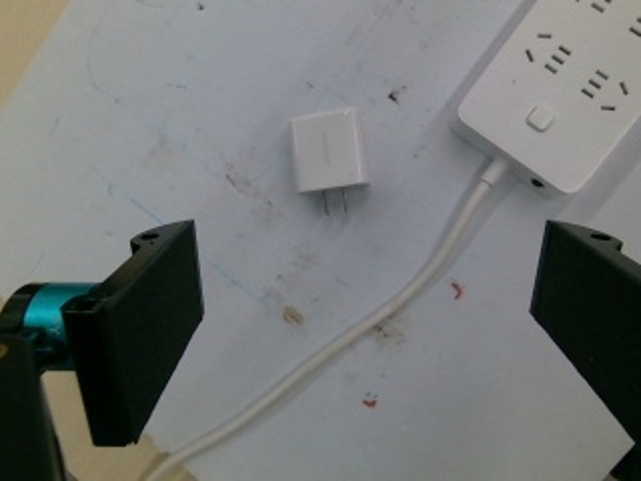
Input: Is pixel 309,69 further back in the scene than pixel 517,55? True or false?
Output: True
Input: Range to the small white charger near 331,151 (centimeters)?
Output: Approx. 27.4 cm
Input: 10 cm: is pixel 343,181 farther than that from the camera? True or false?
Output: True
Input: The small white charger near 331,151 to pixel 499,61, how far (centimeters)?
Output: Approx. 11.3 cm
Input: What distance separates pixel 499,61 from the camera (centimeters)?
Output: Approx. 25.4 cm
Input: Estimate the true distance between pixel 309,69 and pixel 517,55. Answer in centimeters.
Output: Approx. 13.4 cm
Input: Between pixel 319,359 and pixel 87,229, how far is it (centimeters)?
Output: Approx. 20.0 cm
